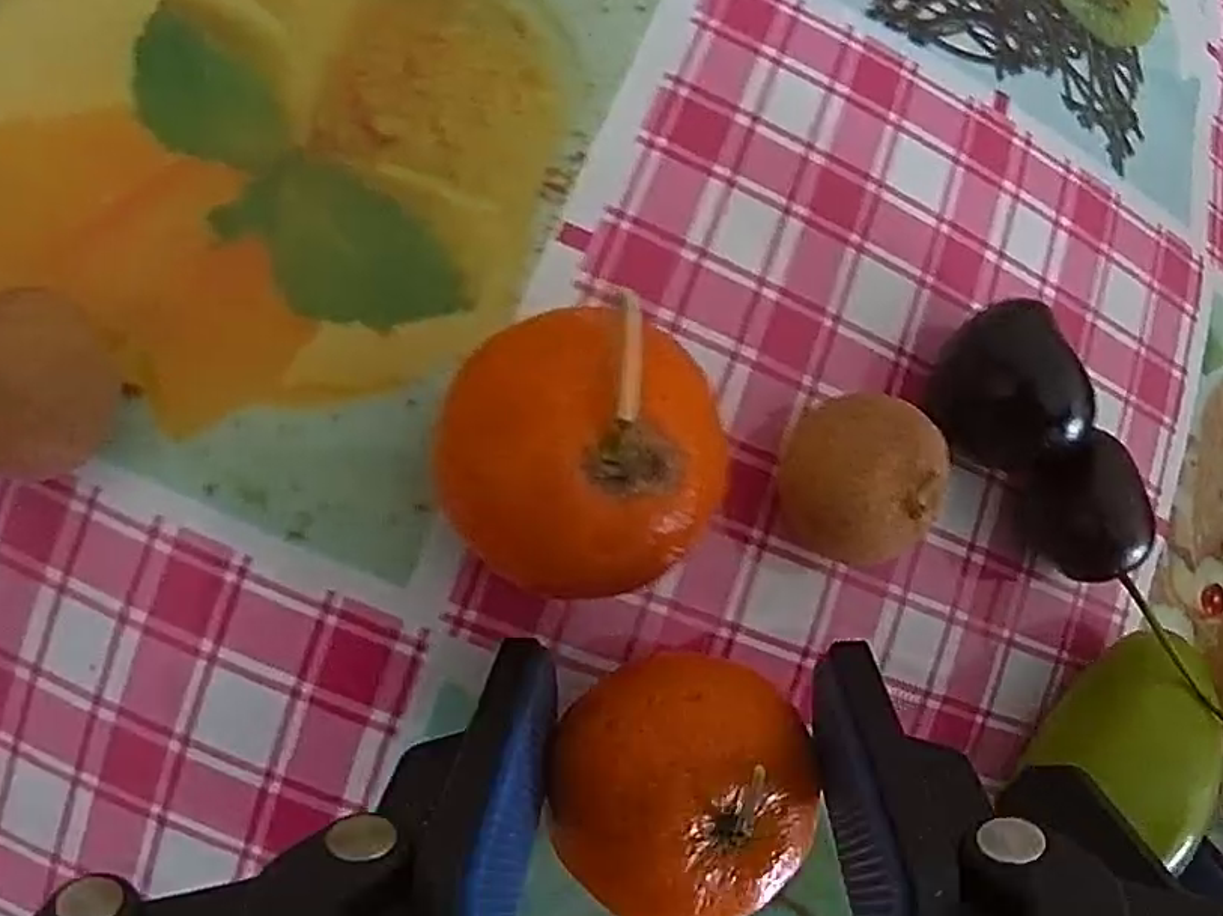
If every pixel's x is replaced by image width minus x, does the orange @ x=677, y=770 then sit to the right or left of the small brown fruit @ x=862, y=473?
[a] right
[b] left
[a] right
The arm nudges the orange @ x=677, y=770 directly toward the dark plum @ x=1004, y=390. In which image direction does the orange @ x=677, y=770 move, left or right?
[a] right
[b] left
[a] right
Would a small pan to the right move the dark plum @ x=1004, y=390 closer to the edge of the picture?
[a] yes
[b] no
[b] no
